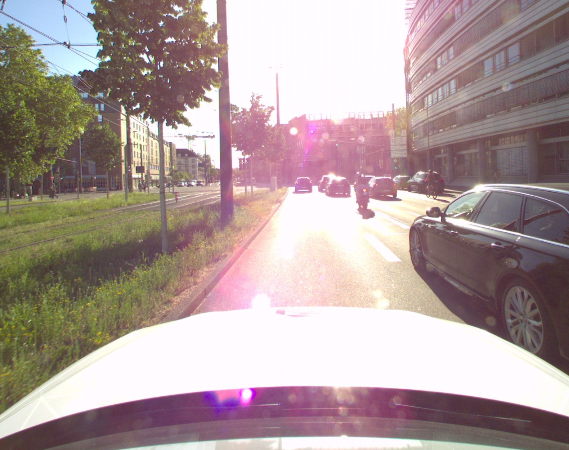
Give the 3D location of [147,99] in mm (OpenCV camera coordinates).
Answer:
(-2539, -2301, 6327)

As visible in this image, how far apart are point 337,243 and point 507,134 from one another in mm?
25675

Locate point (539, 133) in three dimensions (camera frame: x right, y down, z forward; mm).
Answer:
(17754, -6253, 22868)

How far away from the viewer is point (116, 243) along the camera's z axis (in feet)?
27.1

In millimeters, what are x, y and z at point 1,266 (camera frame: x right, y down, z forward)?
(-5759, 776, 7589)

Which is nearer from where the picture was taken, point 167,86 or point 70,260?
point 167,86

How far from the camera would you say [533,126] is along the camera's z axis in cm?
2182

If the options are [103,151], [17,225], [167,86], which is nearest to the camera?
[167,86]

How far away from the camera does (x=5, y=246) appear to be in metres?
10.3

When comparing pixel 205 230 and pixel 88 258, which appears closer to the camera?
pixel 88 258

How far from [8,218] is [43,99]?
32.3 m

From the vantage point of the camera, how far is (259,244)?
8.12 meters

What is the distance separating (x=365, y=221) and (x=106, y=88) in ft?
27.7

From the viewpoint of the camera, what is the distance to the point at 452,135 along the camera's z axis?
32.5 metres

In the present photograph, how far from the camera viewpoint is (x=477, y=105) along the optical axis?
27.7m

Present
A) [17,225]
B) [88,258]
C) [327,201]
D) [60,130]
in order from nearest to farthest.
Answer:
[88,258] → [17,225] → [327,201] → [60,130]

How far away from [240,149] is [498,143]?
2244 cm

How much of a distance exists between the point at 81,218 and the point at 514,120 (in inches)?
1086

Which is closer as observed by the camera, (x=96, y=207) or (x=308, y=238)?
(x=308, y=238)

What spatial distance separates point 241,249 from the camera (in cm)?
725

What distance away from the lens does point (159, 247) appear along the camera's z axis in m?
7.11

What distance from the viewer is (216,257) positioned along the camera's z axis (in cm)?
644

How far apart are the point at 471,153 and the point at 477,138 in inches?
105
